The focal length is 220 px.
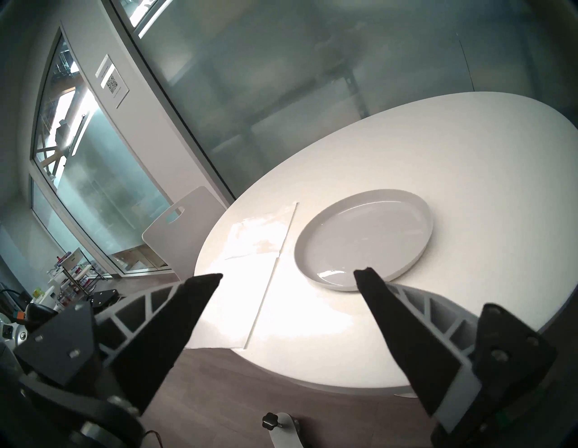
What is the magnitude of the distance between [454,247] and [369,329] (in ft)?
0.407

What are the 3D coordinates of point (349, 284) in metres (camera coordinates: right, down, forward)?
(0.071, 0.074, 0.242)

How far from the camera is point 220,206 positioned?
1.267 m

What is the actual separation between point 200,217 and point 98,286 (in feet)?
13.962

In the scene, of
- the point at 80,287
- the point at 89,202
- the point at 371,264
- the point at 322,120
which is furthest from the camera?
the point at 80,287

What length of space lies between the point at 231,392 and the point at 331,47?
1602 mm

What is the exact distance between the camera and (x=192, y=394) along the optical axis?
103.2cm

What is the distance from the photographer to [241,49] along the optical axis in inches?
35.57

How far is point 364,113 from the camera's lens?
91.4 centimetres

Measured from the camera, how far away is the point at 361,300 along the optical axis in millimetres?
222

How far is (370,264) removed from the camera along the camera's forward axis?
25.1 cm

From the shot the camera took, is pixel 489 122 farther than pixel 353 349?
Yes

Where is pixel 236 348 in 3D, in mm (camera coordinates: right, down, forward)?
(-59, 155, 249)

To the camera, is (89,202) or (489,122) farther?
(89,202)

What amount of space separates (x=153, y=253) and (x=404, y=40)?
2.982m

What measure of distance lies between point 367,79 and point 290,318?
947 mm

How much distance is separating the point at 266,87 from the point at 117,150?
4.838 ft

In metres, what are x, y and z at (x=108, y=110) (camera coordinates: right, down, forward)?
(-1.176, -0.711, 1.245)

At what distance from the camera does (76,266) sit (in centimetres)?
357.4

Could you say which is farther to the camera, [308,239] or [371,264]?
[308,239]

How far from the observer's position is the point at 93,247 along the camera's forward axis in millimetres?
3266

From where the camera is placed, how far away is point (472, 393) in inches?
1.58

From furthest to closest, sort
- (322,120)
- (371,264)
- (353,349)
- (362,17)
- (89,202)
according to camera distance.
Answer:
(89,202) → (322,120) → (362,17) → (371,264) → (353,349)
